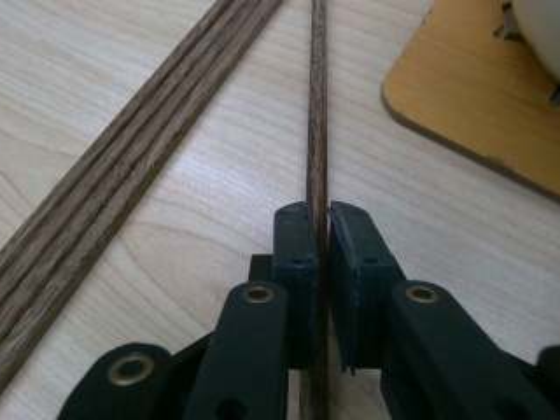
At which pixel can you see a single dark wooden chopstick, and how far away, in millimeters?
[315,132], 129 millimeters

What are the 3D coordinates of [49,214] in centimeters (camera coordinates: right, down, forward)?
(-7.4, 0.1, 12.2)

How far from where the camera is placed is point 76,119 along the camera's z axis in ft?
0.452

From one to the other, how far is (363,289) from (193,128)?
88 mm

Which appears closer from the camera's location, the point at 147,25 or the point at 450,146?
the point at 450,146

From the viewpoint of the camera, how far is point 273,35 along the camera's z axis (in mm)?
144

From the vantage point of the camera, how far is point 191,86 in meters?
0.135

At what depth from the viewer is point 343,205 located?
0.095 meters

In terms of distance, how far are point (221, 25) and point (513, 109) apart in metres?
0.108

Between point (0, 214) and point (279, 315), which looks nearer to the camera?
point (279, 315)

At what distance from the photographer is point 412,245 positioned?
0.378ft

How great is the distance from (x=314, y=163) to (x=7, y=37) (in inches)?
5.29

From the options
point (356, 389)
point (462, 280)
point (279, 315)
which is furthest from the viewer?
point (462, 280)

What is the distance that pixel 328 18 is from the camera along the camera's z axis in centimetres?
14.6

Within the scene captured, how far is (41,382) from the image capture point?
0.109 m

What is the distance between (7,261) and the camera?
0.118 m

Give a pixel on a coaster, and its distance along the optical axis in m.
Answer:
(513,114), 0.124 m

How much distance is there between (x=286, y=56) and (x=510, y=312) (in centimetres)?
11.2

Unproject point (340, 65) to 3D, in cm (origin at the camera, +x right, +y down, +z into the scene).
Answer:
(2.2, -5.3, 13.8)
